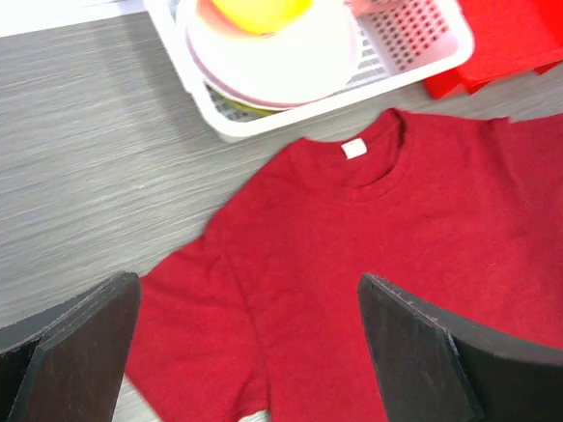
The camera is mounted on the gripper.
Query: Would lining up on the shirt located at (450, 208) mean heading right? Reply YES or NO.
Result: YES
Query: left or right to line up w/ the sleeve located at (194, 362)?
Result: left
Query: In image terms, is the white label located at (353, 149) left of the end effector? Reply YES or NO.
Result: NO
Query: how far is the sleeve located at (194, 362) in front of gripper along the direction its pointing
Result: 6.9 centimeters
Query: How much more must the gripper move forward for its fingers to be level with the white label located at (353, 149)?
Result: 31.9 centimeters
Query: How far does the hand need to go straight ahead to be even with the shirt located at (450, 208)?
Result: 26.8 centimeters
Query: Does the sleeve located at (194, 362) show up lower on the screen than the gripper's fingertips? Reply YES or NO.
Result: YES
